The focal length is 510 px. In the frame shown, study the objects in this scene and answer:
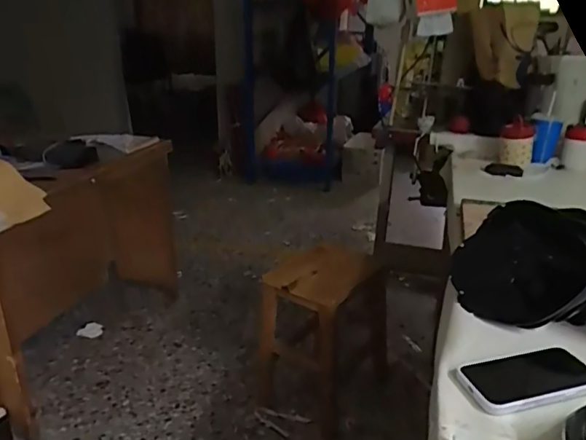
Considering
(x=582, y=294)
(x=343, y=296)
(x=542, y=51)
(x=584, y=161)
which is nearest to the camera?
(x=582, y=294)

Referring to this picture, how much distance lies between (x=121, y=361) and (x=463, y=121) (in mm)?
1502

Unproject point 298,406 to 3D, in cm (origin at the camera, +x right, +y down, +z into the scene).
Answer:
(1.6, 58.2, 158.9)

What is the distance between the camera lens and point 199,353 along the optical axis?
1886 millimetres

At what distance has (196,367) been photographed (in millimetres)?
1756

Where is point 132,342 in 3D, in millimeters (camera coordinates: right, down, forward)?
(-607, 460, 1919)

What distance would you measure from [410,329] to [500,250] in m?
1.27

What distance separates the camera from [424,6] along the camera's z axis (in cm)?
171.5

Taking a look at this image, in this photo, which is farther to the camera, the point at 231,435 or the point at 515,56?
the point at 515,56

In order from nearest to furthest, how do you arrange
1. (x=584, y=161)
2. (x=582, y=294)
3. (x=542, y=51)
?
(x=582, y=294), (x=584, y=161), (x=542, y=51)

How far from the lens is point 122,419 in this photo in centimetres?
153.6

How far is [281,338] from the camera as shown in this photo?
5.232 ft

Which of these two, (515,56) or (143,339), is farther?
(143,339)

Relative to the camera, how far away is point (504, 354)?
2.237 feet

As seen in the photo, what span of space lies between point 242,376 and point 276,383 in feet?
0.68

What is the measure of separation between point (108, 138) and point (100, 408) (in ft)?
2.87

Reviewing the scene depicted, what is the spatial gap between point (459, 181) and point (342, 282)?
45.9 cm

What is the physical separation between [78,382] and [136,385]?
0.19m

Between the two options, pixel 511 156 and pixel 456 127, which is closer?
pixel 511 156

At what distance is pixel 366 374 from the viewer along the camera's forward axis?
1.64m

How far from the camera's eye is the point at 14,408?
1358 mm

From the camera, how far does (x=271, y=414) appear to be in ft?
5.15

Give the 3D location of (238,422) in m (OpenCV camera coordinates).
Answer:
(-0.167, 0.619, 1.552)
